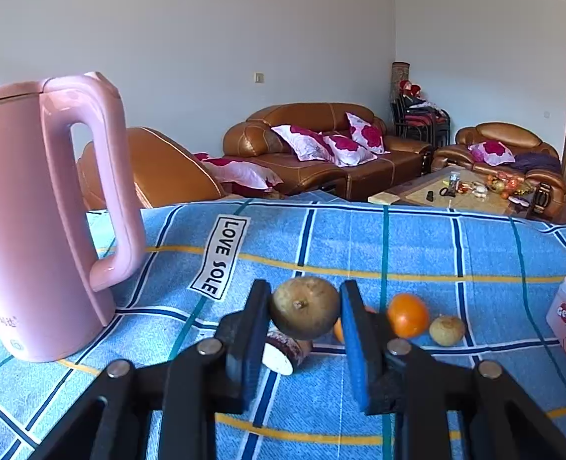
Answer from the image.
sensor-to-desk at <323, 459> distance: 13.7 cm.
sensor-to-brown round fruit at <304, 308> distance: 10.6 cm.
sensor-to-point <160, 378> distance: 7.2 cm.
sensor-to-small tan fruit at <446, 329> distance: 20.3 cm.
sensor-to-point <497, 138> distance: 283.0 cm.
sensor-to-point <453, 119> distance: 347.9 cm.
